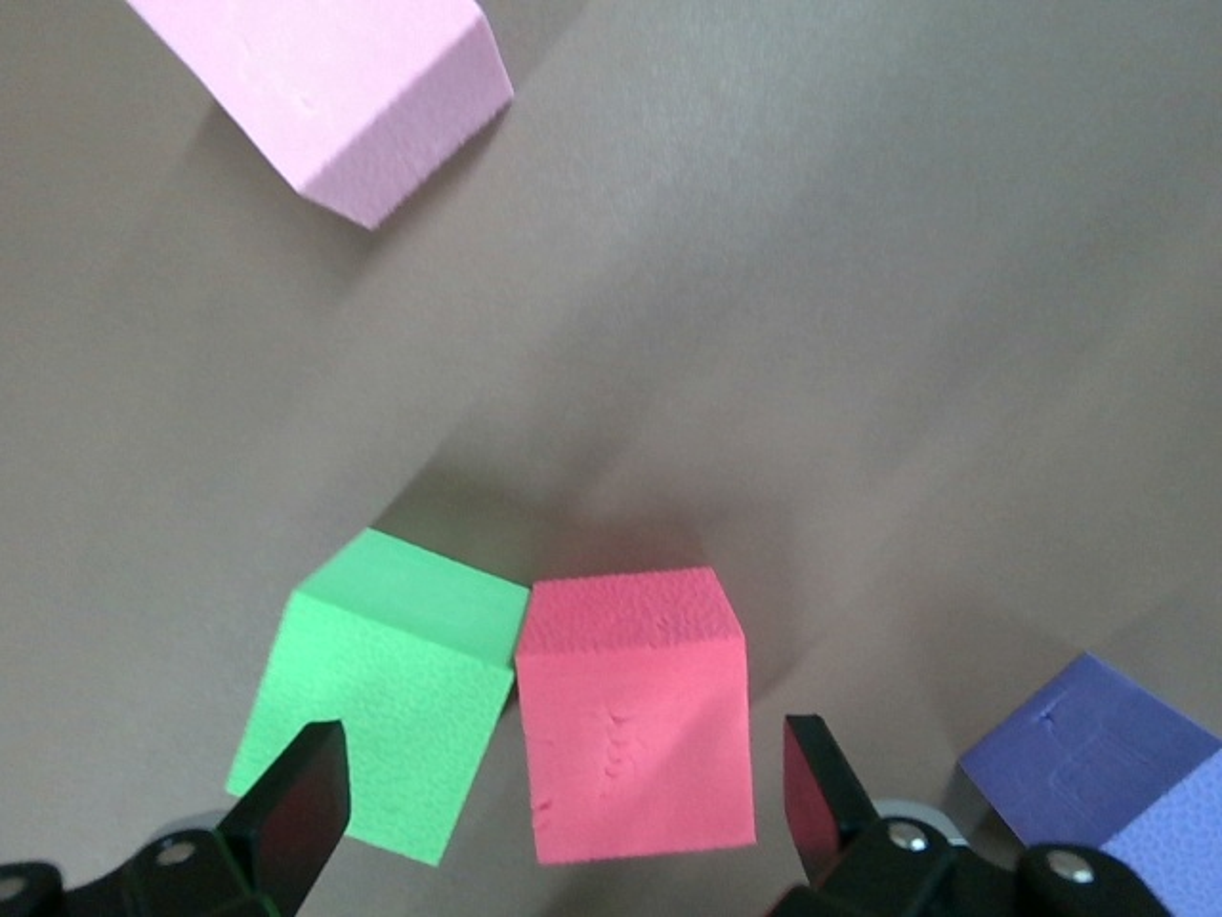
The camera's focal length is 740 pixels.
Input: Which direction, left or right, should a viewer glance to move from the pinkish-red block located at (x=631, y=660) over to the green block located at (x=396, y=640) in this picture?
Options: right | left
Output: left
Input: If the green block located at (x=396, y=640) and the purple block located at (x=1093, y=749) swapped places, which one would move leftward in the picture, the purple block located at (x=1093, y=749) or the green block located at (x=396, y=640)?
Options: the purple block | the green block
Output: the purple block
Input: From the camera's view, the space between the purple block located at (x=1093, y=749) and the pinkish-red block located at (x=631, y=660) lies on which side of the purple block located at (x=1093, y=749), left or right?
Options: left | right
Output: left
